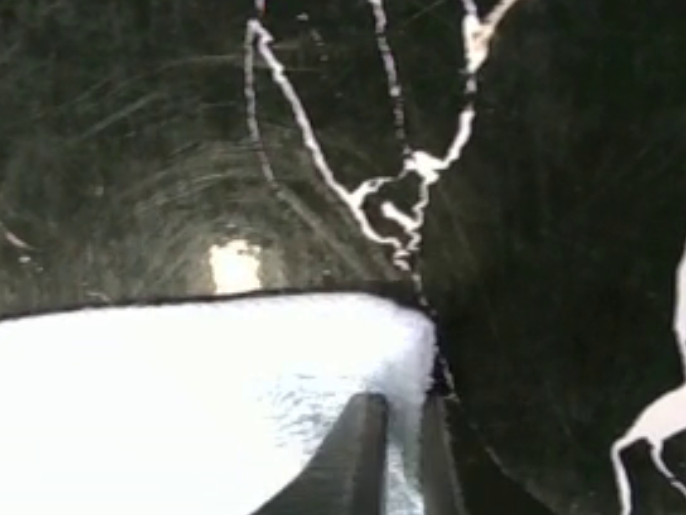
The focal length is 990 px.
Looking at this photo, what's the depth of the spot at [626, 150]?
Approximately 13.7cm.
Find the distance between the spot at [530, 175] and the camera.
Approximately 14.1cm.
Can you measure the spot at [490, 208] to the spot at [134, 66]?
Approximately 5.7cm.
